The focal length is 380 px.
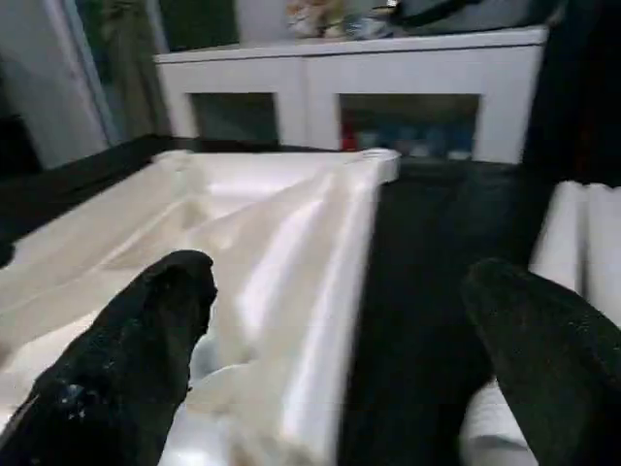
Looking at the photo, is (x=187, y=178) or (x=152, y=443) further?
(x=187, y=178)

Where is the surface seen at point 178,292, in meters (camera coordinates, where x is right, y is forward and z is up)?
(-0.027, 0.079, -0.012)

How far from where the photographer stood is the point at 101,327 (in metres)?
0.063

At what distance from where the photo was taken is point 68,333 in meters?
0.274

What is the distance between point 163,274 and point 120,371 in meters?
0.023

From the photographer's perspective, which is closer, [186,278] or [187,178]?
[186,278]

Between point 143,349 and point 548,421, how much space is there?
2.98 inches

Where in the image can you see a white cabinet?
(388, 87)

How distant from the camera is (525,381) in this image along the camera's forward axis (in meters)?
0.077

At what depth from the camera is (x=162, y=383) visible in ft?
0.234

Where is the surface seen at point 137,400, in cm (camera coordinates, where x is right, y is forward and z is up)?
(-2.9, 6.4, -2.8)

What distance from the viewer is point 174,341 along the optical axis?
0.250 feet

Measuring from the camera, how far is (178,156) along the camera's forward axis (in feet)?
1.695

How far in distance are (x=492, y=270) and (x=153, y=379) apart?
0.245ft

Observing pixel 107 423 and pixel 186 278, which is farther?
pixel 186 278

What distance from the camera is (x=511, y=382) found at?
8.1 cm

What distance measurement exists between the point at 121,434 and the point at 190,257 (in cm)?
3.8

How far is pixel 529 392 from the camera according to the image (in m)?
0.076
